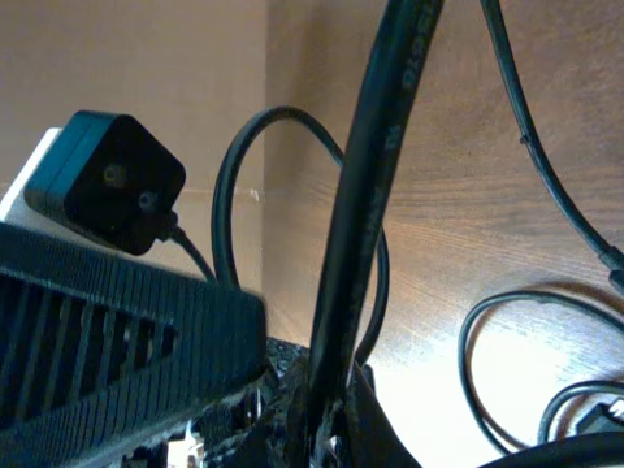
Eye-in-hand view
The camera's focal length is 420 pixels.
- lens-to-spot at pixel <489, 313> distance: 28.8 centimetres.
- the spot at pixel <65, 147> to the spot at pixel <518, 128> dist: 24.7 centimetres.
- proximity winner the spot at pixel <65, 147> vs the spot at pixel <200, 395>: The spot at pixel <200, 395>.
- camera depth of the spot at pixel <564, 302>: 23.1 centimetres.
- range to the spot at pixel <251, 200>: 85.7 centimetres.
